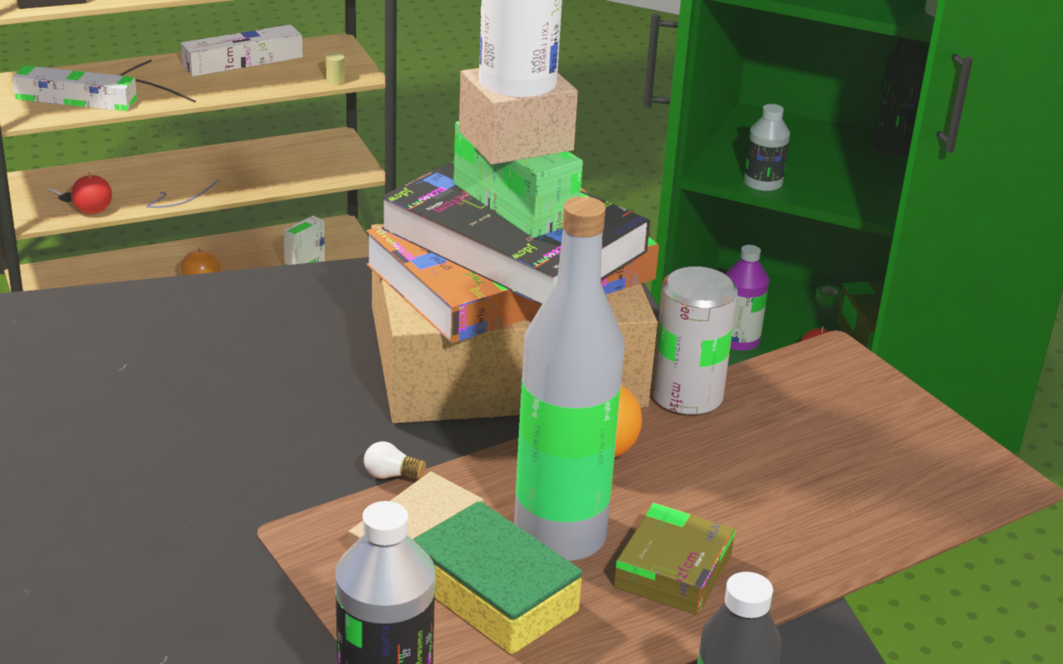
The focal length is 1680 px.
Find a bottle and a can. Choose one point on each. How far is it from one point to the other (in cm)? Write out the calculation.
Bottle: at (570, 397), depth: about 125.0 cm
Can: at (693, 340), depth: about 146.3 cm
Offset across the image: about 12.0 cm
Depth offset = 146.3 - 125.0 = 21.3 cm
Total distance = sqrt(offset across the image^2 + depth offset^2) = sqrt(12.0^2 + 21.3^2) = 24.4 cm
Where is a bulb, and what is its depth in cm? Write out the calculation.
Position in the image: (392, 462)
Edges: (366, 452), (419, 478)
Size in the image = sqrt((419 - 366)^2 + (478 - 452)^2) = 59 px
Physical size: about 4.9 cm
Distance from the camera = focal length * physical size / size in the image = 1680 * 4.9 / 59 = 139.5 cm
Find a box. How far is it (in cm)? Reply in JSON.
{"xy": [520, 185], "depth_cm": 143.2}
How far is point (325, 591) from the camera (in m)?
1.293
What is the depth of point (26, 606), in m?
1.267
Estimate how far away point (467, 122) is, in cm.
144.7
